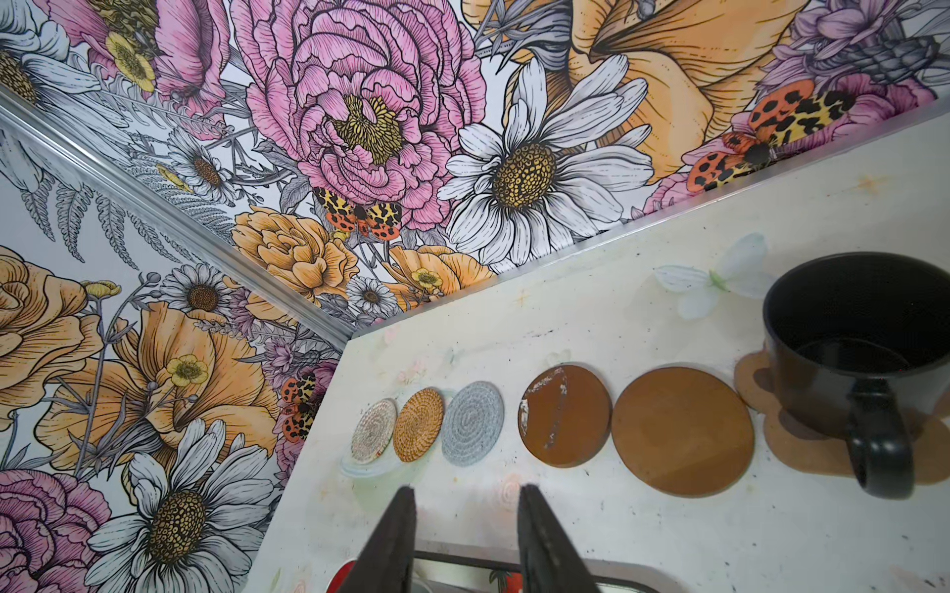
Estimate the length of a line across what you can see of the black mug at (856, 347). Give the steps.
True size ≈ 13.4 cm
Opposite edges: (856, 252), (856, 477)
Size in pixels = 477 − 252 = 225 px
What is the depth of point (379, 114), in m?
0.454
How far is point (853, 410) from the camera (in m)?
0.201
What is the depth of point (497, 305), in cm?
56.7
